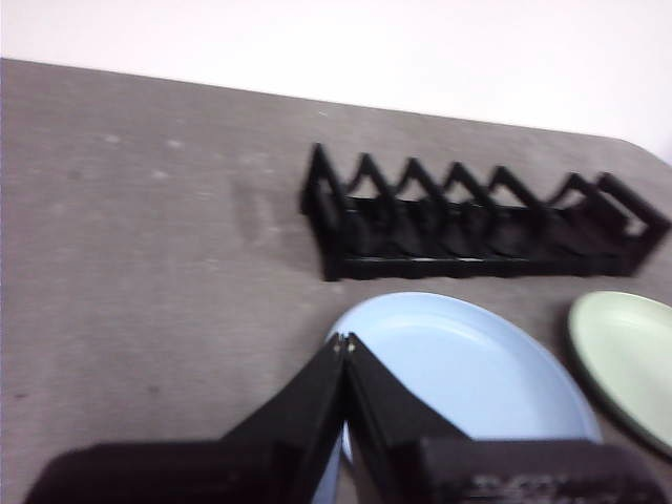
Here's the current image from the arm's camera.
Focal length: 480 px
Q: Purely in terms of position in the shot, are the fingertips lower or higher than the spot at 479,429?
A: higher
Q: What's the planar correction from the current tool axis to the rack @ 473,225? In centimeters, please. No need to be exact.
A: 14 cm right and 8 cm down
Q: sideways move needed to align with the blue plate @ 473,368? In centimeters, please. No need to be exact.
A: 10 cm right
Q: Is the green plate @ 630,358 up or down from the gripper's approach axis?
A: down
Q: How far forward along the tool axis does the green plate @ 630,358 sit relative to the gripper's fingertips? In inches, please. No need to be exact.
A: approximately 11 in
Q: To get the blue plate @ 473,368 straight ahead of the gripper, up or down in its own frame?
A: down
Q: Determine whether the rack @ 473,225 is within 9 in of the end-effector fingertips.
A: no
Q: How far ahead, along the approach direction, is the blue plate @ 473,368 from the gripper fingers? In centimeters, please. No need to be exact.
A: approximately 21 cm
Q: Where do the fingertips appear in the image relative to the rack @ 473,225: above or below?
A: below
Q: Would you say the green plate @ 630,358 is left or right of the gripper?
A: right
